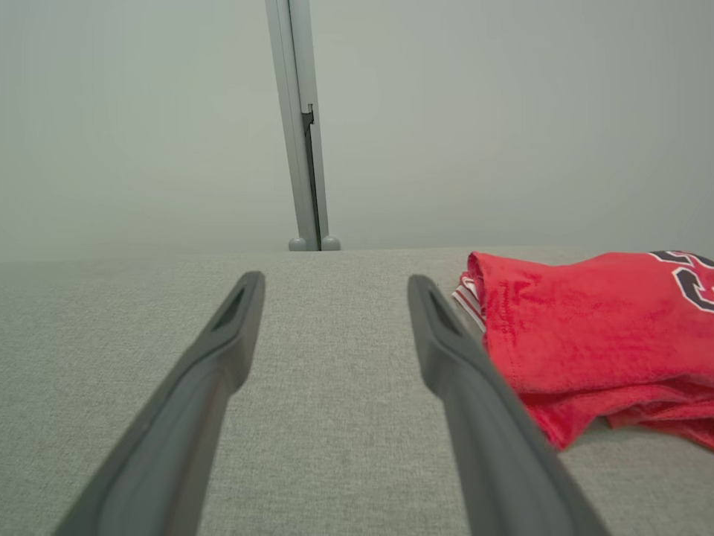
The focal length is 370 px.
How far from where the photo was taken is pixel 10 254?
0.828 m

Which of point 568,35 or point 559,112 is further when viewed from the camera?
point 559,112

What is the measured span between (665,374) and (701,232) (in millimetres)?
696

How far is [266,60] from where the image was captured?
1.948 ft

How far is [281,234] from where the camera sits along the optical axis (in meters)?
0.761

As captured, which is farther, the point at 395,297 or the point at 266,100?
the point at 266,100

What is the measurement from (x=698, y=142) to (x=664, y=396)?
635mm

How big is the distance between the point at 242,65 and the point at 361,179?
0.927 feet

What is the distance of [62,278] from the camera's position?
1.413 feet

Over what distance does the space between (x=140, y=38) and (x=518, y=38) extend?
617 millimetres

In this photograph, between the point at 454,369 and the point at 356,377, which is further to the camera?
the point at 356,377

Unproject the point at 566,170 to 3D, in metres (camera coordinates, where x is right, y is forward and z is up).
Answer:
(0.372, 0.657, 0.174)

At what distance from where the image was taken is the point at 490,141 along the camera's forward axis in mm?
640

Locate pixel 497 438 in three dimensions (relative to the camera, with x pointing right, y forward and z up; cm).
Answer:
(2.4, 6.4, -2.9)

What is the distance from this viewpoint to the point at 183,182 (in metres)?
0.713

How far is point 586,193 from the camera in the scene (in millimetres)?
676

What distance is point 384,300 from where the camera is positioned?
0.355 metres
